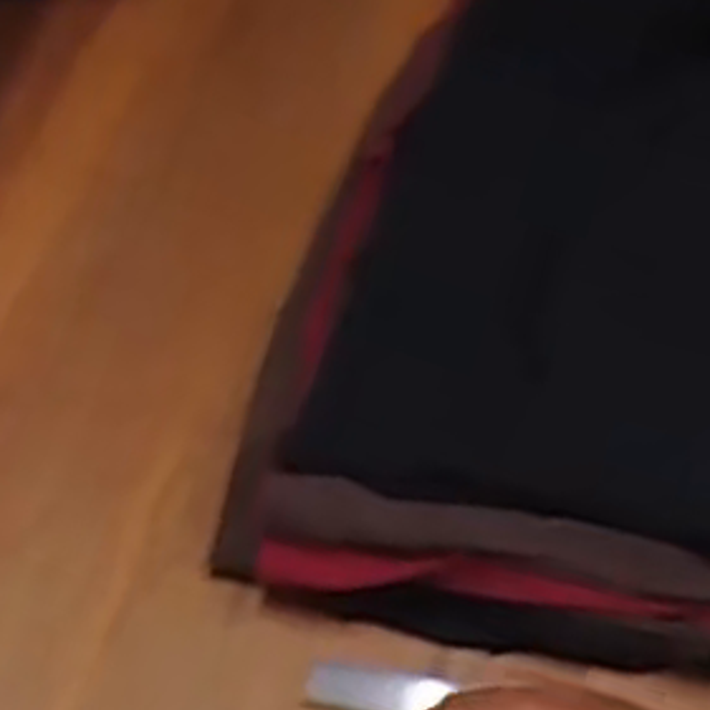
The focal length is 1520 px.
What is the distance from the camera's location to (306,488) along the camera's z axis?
790mm

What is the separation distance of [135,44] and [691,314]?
46.7 centimetres

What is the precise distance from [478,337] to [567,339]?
55 millimetres

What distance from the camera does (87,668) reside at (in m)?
0.799

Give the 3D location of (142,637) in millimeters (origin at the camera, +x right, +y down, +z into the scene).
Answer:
(-114, 152, 814)

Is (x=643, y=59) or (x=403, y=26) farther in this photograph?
(x=403, y=26)

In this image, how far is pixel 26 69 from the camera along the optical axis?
108.7 centimetres

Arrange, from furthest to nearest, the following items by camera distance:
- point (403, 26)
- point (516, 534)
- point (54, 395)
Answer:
point (403, 26) → point (54, 395) → point (516, 534)

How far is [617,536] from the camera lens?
778mm

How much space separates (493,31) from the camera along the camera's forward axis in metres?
0.978

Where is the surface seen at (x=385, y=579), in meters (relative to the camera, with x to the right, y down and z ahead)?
(0.016, 0.117, 0.788)

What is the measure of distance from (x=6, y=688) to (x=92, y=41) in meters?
0.519

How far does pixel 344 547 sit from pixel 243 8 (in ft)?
1.732

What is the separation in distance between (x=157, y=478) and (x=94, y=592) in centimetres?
8.7

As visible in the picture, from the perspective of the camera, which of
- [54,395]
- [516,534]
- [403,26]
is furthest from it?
[403,26]

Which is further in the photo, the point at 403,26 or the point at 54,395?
the point at 403,26

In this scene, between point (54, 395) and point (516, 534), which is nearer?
point (516, 534)

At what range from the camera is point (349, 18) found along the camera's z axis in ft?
3.747

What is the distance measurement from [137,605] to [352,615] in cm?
11.9

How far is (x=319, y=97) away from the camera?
1095mm

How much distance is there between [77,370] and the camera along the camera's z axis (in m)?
0.941

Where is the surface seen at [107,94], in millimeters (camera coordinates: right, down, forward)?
(-179, -188, 1095)

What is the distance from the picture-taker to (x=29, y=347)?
944 millimetres
